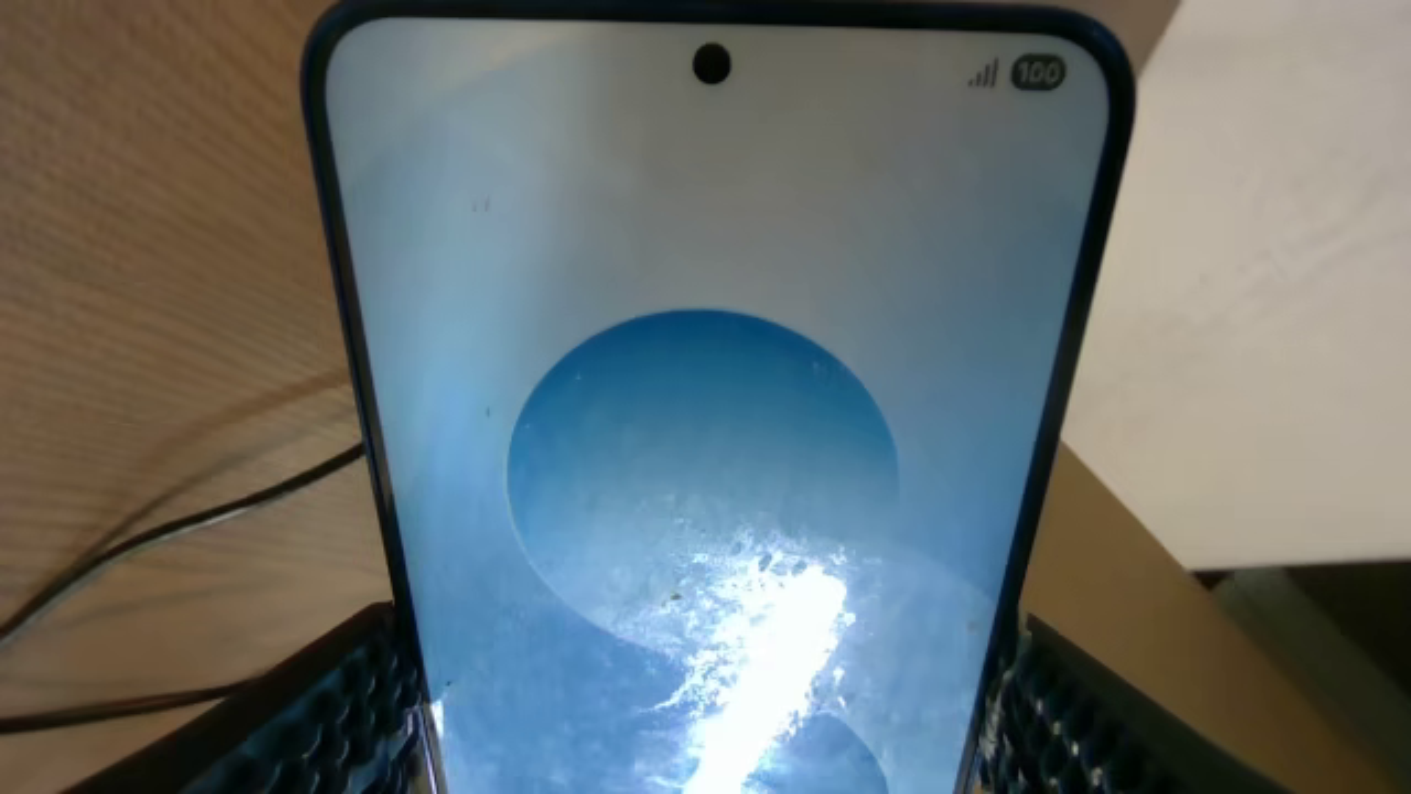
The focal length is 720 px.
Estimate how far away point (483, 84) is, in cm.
6.5
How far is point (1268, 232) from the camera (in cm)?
43.9
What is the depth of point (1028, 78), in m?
0.063
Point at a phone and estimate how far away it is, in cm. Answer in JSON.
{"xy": [717, 221], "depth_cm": 6.9}
